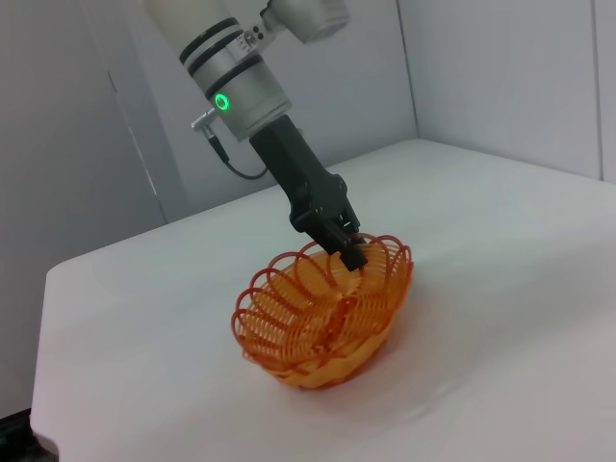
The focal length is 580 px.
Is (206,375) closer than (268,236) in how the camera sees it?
Yes

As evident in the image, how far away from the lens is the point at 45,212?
116.2 cm

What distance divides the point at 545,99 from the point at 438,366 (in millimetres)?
397

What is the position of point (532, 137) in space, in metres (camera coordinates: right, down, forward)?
(0.261, -0.114, 0.702)

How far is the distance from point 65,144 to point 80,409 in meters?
0.800

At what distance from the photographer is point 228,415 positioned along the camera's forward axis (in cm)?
40.4

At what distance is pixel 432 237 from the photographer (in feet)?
1.934

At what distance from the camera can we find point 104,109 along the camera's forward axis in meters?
1.133

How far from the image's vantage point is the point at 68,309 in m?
0.647

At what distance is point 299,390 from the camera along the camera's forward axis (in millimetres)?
411

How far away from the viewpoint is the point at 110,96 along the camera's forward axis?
3.702ft

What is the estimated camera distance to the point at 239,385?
434 mm

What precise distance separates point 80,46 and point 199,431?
91.1cm

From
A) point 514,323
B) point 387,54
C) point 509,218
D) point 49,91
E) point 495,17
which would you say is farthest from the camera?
point 49,91

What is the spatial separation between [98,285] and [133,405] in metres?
0.282

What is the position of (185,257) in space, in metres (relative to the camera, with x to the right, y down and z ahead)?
(-0.157, 0.030, 0.708)

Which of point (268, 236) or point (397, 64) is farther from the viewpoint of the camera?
point (397, 64)
